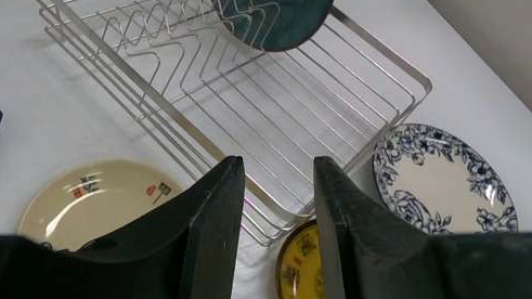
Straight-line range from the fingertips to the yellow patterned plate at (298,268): 32.0 centimetres.
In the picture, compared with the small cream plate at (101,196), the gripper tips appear higher.
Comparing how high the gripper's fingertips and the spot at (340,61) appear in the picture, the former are lower.
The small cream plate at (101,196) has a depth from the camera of 41.3 centimetres.
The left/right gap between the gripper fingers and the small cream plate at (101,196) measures 18.2 centimetres left.
